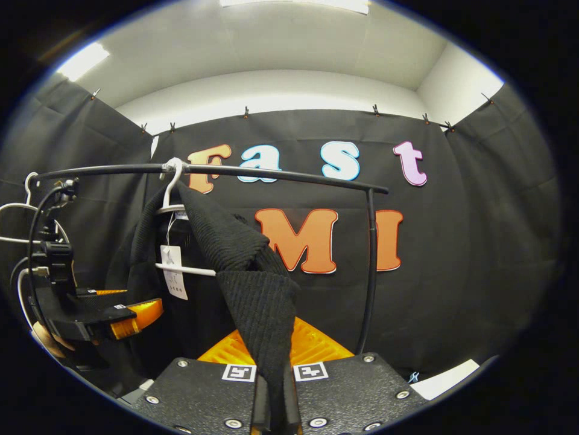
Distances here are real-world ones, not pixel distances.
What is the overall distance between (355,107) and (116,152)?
65.40 inches

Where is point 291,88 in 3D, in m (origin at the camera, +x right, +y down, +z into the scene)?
(0.050, -1.151, 1.200)

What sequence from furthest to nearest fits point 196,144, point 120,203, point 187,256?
point 196,144 > point 120,203 > point 187,256

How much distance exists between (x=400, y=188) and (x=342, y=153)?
355 millimetres

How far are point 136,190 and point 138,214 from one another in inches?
7.45

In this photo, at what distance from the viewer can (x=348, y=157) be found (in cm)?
91.0

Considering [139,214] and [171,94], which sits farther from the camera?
[171,94]

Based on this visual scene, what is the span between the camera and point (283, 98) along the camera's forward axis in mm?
1168

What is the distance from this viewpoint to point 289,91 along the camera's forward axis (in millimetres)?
1190

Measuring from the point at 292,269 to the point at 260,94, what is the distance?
4.662 feet

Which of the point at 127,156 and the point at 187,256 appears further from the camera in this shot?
the point at 127,156

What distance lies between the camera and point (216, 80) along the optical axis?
1389 millimetres

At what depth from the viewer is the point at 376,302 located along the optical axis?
0.75 metres

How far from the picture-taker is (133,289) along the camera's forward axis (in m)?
0.20

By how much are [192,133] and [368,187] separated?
1270 millimetres

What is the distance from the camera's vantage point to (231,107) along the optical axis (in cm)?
119.2

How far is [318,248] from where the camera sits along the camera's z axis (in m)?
0.82

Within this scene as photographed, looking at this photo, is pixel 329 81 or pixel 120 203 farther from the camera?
pixel 329 81

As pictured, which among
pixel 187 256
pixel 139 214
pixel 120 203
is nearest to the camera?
pixel 187 256

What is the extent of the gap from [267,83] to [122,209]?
153.9 cm

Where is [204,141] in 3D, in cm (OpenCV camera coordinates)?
(-54.8, -57.8, 108.8)

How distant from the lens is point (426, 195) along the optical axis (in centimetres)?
81.0

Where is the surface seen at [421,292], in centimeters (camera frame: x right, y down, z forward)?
(66.5, 40.4, 72.0)
